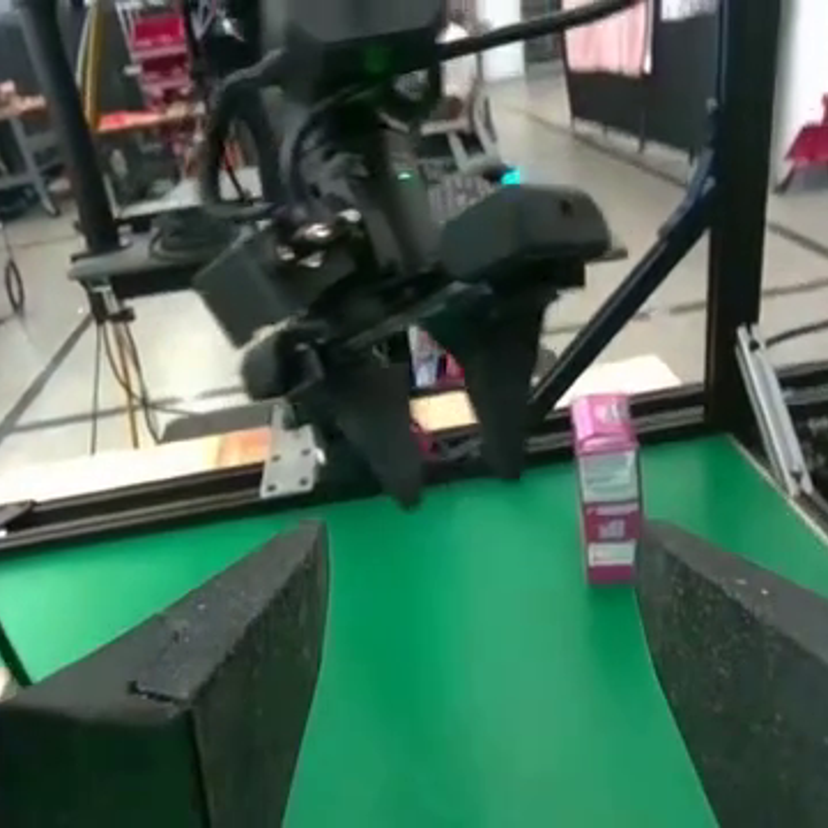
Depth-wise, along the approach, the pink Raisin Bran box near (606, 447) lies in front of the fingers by 362 millimetres.
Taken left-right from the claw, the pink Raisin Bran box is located 114 millimetres right.
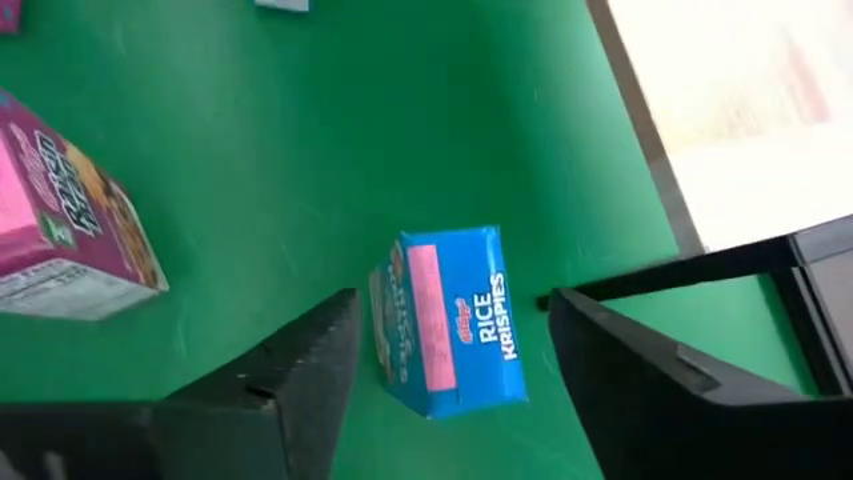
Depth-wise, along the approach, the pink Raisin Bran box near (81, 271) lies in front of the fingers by 56 millimetres.
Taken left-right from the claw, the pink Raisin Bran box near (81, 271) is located 145 millimetres left.
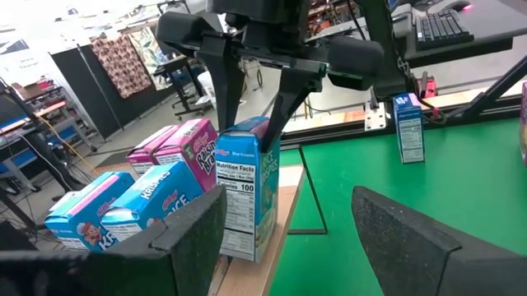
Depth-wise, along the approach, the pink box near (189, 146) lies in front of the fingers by 182 millimetres.
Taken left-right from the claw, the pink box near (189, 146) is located 95 millimetres left.
